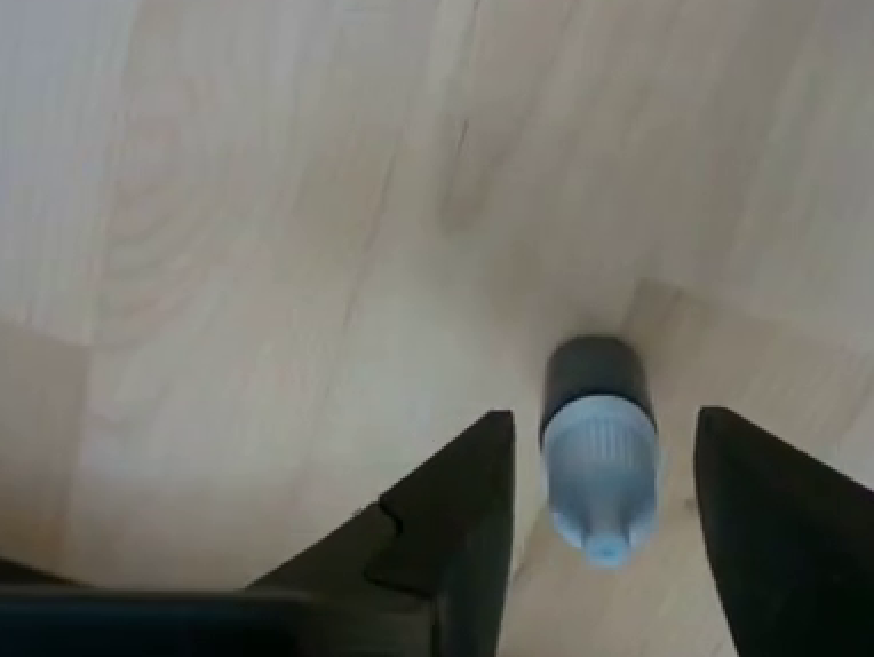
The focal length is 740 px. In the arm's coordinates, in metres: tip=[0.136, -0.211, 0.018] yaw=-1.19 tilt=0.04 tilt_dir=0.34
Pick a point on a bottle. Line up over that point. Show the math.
Bottle: pixel (596, 429)
Going straight down, the gripper lands at: (582, 441)
Error right in the picture ≈ 0.001 m
Error up in the picture ≈ 0.004 m
Picture right, in the arm's axes = (cos(yaw), sin(yaw)) = (cos(-1.19), sin(-1.19)) = (0.372, -0.928)
Picture up, in the arm's axes = (-sin(yaw), cos(yaw)) = (0.928, 0.372)
Move = error right × picture right + error up × picture up = 0.001 × (0.372, -0.928) + 0.004 × (0.928, 0.372) = (0.004, 0.001) m
Target = tip + move = (0.136, -0.211) + (0.004, 0.001) = (0.140, -0.210) m
Length of the move = √(0.004² + 0.001²) = 0.004 m
Lined up already (within 0.02 m)? 0.004 < 0.02, so yes
